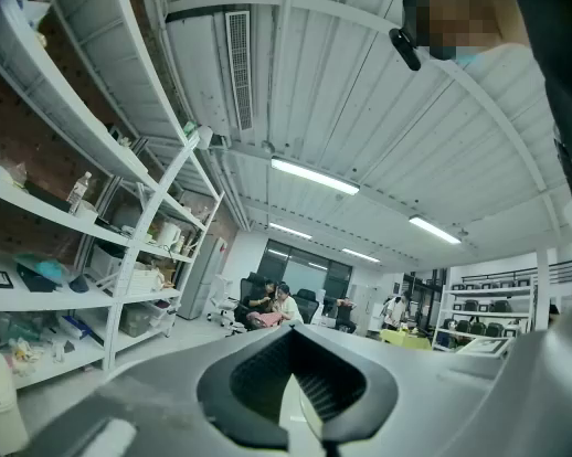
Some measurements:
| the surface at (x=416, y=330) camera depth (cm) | 235.3 |
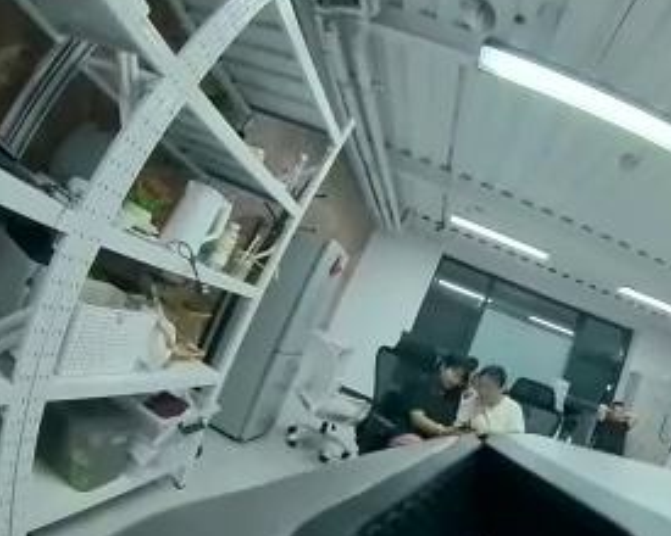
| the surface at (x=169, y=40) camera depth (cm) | 142.4 |
